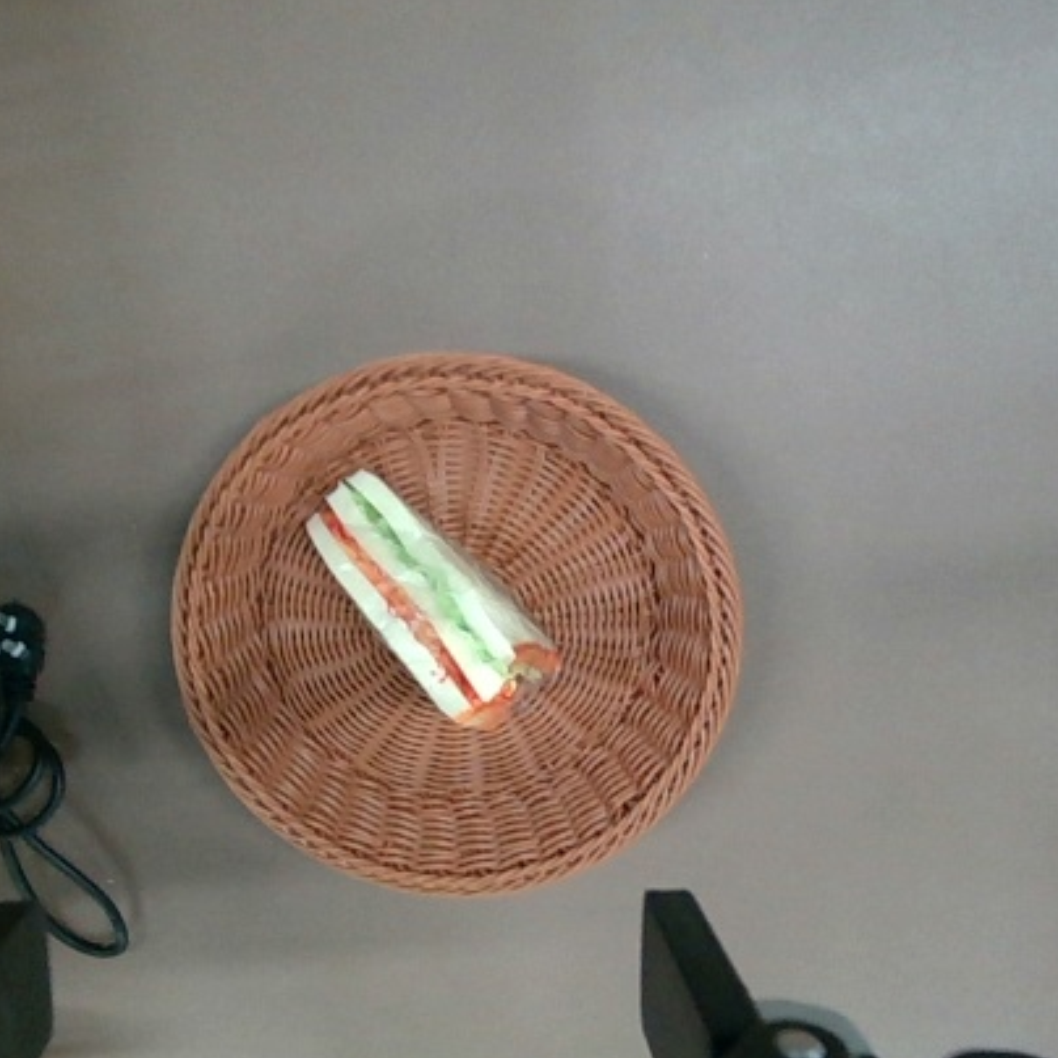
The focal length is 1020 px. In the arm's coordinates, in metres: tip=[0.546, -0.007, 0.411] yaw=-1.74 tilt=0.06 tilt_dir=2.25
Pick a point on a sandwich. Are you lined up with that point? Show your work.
Sandwich: at (430, 598)
Going straight down, the gripper lands at: (481, 510)
Gap right in the picture ≈ -0.022 m
Gap up in the picture ≈ -0.030 m
Picture right, in the arm's axes = (cos(yaw), sin(yaw)) = (cos(-1.74), sin(-1.74)) = (-0.168, -0.986)
Picture up, in the arm's axes = (-sin(yaw), cos(yaw)) = (0.986, -0.168)
Move = gap right × picture right + gap up × picture up = -0.022 × (-0.168, -0.986) + (-0.030) × (0.986, -0.168) = (-0.026, 0.027) m
Target = tip + move = (0.546, -0.007) + (-0.026, 0.027) = (0.520, 0.020) m
Distance to move = √((-0.026)² + 0.027²) = 0.037 m
Lined up (within 0.02 m)? 0.037 ≥ 0.02, so no
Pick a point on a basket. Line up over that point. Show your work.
Basket: at (632, 716)
Going straight down, the gripper lands at: (481, 510)
Gap right in the picture ≈ 0.084 m
Gap up in the picture ≈ -0.119 m
Picture right, in the arm's axes = (cos(yaw), sin(yaw)) = (cos(-1.74), sin(-1.74)) = (-0.168, -0.986)
Picture up, in the arm's axes = (-sin(yaw), cos(yaw)) = (0.986, -0.168)
Move = gap right × picture right + gap up × picture up = 0.084 × (-0.168, -0.986) + (-0.119) × (0.986, -0.168) = (-0.131, -0.063) m
Target = tip + move = (0.546, -0.007) + (-0.131, -0.063) = (0.415, -0.070) m
Distance to move = √((-0.131)² + (-0.063)²) = 0.145 m
Lined up before moving (within 0.02 m)? 0.145 ≥ 0.02, so no
